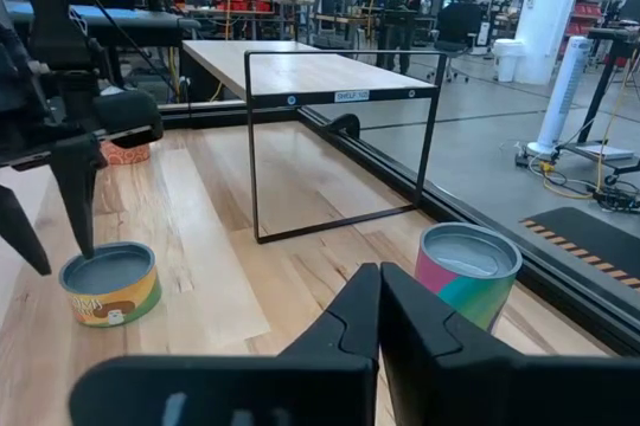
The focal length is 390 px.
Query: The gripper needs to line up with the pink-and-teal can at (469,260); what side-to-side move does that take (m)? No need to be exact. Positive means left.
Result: -0.07
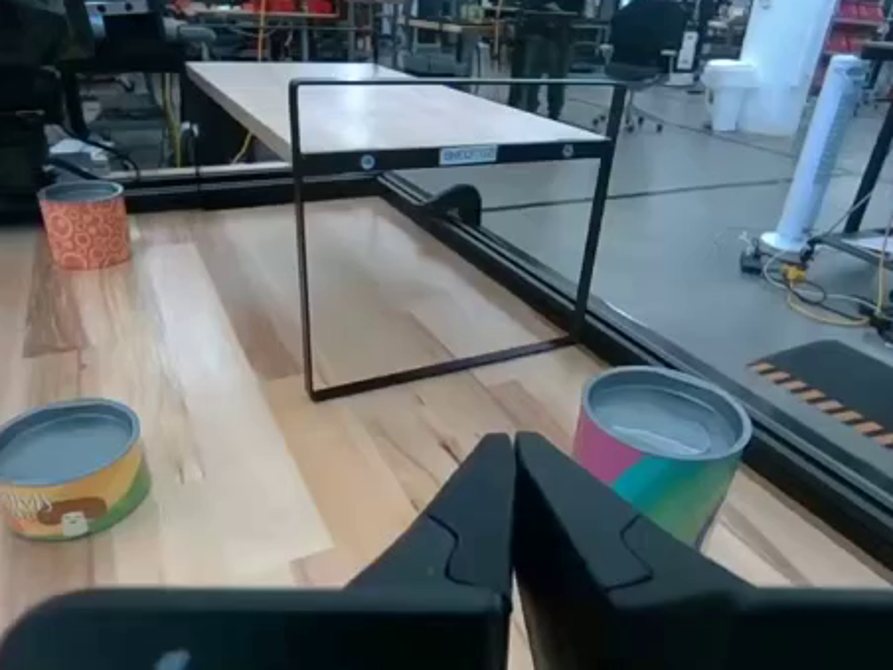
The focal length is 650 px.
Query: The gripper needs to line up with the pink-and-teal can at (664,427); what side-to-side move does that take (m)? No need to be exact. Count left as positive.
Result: -0.07
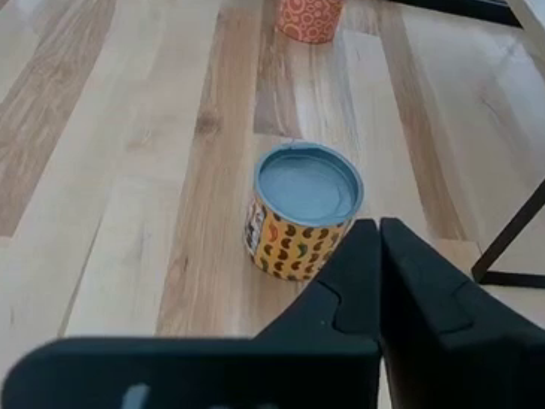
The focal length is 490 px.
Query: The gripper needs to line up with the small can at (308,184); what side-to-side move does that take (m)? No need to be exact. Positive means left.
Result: 0.02
